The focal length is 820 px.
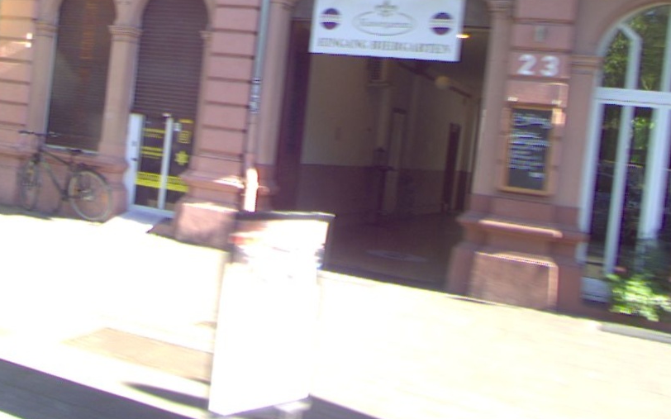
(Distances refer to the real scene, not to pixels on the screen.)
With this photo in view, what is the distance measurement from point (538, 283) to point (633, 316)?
0.95 metres

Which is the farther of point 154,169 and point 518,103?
point 154,169

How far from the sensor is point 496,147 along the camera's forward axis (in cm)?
956

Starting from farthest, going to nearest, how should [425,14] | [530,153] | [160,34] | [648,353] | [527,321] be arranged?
[160,34] > [425,14] > [530,153] > [527,321] > [648,353]

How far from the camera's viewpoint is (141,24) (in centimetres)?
1119

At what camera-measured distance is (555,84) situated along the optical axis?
30.2 ft

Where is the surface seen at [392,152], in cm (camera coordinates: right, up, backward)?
(117, 118, -1772)

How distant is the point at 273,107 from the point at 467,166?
15.3 meters

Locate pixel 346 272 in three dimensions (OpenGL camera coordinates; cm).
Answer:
(10, -70, -990)

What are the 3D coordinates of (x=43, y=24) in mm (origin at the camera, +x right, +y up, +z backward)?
(-4262, 2598, -11311)

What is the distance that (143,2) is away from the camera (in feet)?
36.1

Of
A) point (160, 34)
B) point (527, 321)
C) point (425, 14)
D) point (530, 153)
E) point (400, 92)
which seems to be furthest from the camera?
point (400, 92)

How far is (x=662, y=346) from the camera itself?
8000 millimetres

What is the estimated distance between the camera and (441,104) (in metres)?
21.6

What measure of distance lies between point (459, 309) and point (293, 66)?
13.4 ft

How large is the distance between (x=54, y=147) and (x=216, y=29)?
3208 mm

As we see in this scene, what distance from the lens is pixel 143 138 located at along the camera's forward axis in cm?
1122

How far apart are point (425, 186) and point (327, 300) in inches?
527

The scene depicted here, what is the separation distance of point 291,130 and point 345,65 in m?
3.27

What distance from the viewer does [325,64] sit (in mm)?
13459

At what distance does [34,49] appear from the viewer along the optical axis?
11399 mm

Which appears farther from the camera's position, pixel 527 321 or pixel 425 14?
pixel 425 14

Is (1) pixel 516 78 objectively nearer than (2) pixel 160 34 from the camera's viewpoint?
Yes
